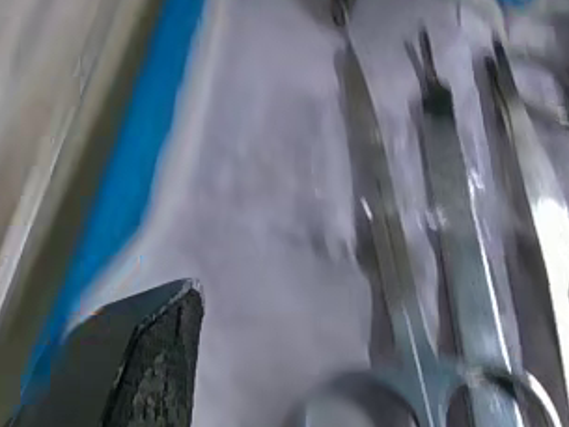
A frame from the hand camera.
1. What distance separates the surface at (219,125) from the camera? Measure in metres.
Approximately 0.177 metres.
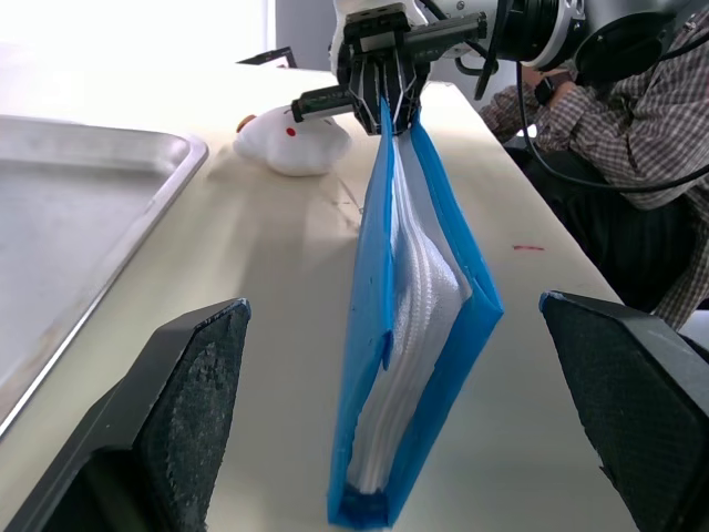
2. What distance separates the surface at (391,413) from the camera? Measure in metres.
Approximately 0.109 metres.
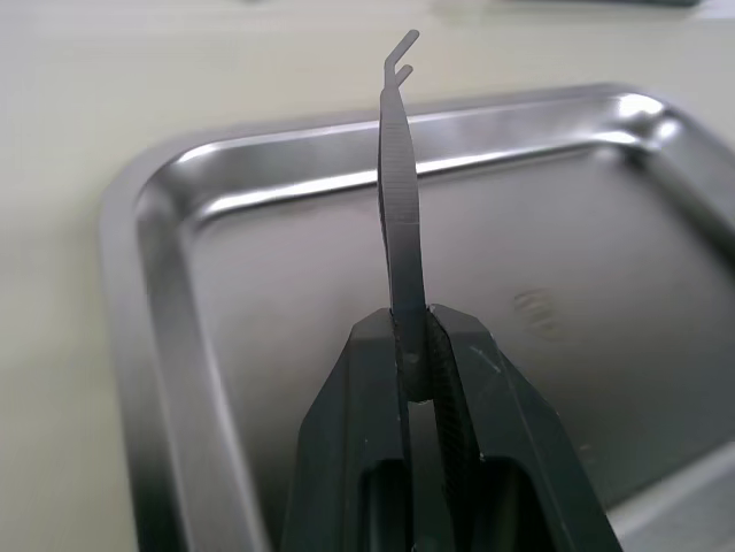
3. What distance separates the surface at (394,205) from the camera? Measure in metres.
Approximately 0.105 metres.
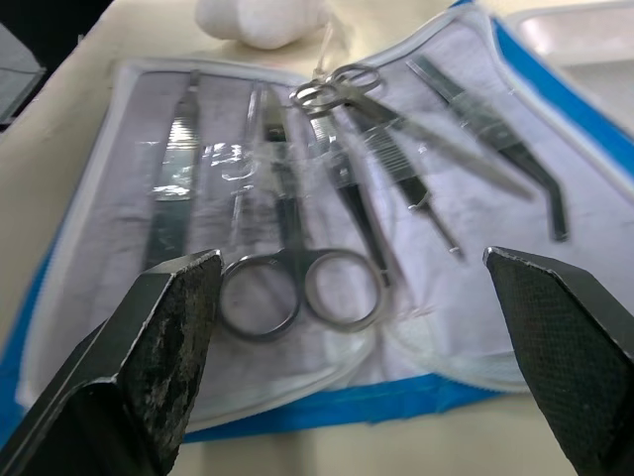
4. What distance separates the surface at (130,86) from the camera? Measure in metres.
Approximately 0.183 metres.
